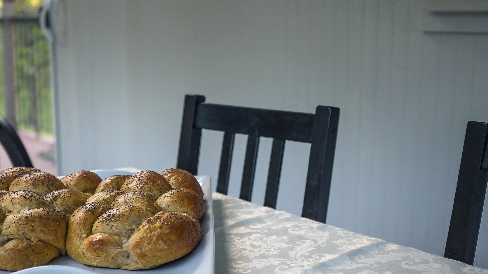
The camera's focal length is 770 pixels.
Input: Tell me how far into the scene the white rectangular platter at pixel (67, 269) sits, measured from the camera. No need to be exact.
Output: Approximately 3 feet
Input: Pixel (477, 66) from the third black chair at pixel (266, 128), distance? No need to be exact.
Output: Approximately 2 feet
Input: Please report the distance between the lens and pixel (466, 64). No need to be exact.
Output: Approximately 6 feet
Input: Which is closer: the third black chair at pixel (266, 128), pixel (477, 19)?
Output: The third black chair at pixel (266, 128)
